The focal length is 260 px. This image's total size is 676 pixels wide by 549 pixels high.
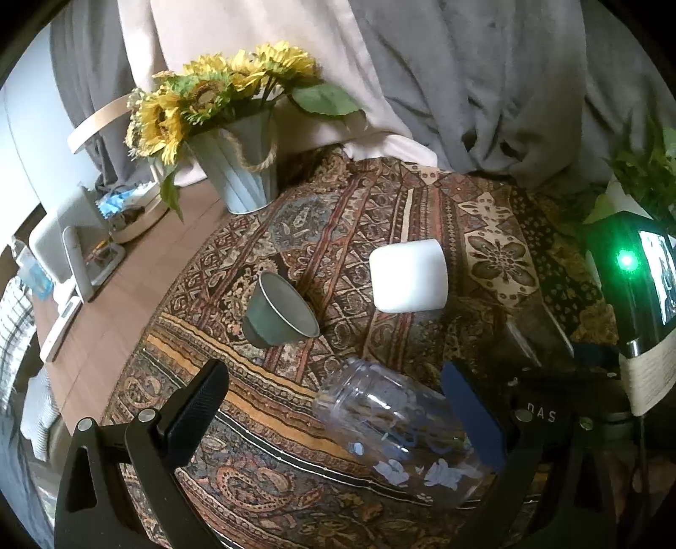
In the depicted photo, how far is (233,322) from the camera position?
266 millimetres

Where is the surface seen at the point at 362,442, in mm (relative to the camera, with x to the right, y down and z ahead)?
(17, 93, 134)

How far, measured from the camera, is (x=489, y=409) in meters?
0.07

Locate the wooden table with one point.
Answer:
(105, 320)

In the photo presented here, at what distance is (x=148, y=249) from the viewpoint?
394 mm

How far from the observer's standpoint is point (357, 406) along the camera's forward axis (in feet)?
0.47

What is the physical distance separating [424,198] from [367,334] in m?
0.25

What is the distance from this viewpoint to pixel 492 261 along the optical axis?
0.28 m

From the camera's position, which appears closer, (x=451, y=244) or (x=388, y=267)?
(x=388, y=267)

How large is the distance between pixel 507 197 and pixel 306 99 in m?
0.36

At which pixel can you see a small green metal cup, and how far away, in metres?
[278,310], 0.199 metres

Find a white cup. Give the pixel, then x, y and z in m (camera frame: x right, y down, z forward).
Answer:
[407, 277], at (0.062, -0.008, 0.213)

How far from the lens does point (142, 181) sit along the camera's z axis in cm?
59.5

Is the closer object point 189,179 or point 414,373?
point 414,373

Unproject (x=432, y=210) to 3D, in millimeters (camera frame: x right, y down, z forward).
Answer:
(145, -112, 356)

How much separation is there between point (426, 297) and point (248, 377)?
0.588ft

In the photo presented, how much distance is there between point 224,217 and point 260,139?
157 mm

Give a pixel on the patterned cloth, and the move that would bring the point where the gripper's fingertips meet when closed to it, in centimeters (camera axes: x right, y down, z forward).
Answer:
(295, 498), offset (-3.1, 13.2, 2.2)

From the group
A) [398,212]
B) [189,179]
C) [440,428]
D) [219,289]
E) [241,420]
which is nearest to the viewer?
[440,428]

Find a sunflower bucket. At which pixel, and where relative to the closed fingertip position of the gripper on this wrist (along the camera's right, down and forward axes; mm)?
[245, 168], offset (-126, -201, 195)

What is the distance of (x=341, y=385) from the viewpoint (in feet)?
0.51

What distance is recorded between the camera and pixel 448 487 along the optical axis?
0.10 metres
